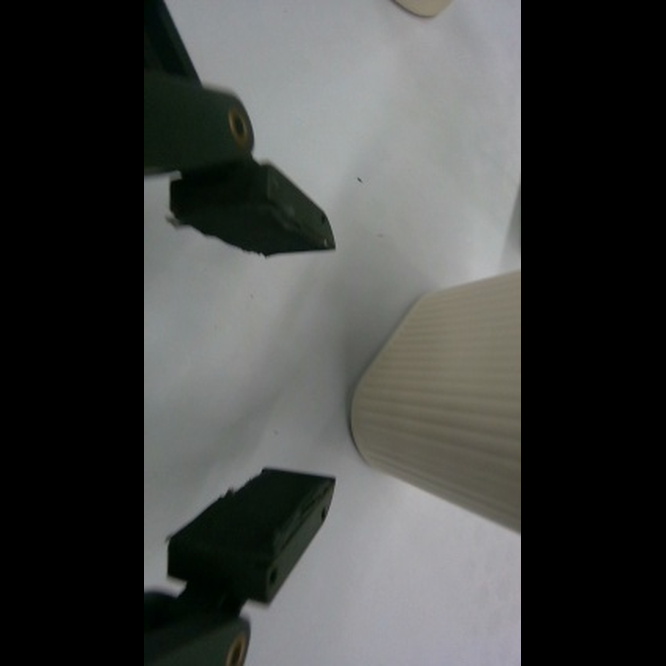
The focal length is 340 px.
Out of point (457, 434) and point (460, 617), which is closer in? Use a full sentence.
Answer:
Of point (460, 617) and point (457, 434), the one nearer the lens is point (457, 434).
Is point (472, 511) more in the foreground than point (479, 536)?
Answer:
Yes
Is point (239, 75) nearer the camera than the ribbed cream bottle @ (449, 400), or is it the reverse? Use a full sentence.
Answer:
For point (239, 75) versus the ribbed cream bottle @ (449, 400), closer to the camera is the ribbed cream bottle @ (449, 400).
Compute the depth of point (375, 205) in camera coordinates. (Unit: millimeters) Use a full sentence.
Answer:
Point (375, 205) is at a depth of 168 mm.
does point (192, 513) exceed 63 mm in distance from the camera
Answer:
Yes
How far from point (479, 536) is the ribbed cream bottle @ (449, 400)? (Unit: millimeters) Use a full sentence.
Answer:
The straight-line distance between the ribbed cream bottle @ (449, 400) and point (479, 536) is 122 mm.
